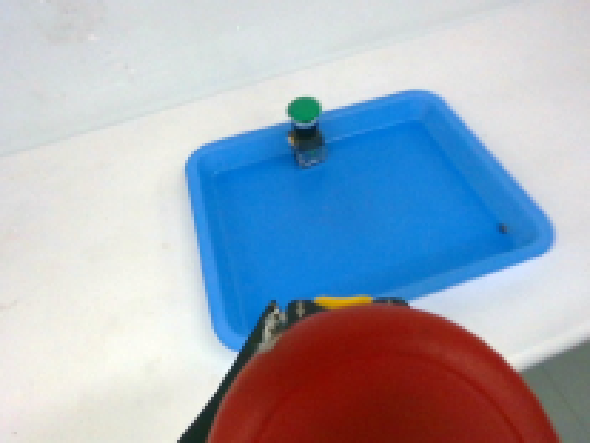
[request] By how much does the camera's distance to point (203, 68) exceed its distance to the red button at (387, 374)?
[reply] approximately 47.4 centimetres
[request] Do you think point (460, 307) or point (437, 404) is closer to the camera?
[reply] point (437, 404)
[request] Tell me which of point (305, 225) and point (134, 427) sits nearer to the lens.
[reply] point (134, 427)
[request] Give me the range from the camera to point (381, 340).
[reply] approximately 7.8 centimetres
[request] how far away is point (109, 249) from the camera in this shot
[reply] approximately 40.5 centimetres
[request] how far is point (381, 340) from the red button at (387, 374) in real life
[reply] approximately 0.7 centimetres
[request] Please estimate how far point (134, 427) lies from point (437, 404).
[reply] approximately 31.3 centimetres
